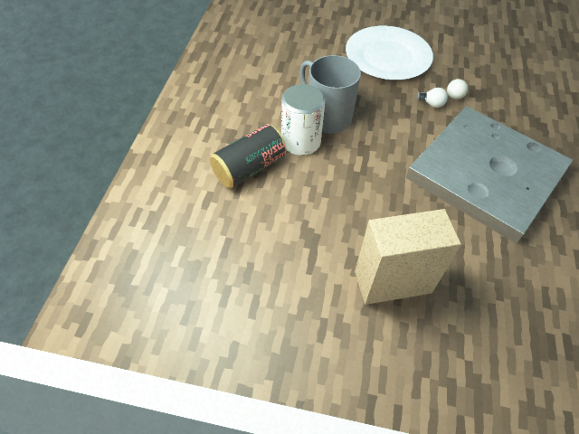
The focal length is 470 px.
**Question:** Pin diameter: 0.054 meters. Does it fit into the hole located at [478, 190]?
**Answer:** nope

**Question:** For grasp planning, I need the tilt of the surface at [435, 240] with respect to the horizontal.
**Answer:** ~0°

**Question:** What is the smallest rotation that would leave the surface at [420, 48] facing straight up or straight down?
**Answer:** ~14°

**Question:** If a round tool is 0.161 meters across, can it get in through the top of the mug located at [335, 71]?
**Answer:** nope

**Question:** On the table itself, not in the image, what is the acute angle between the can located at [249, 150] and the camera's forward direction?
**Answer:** ~49°

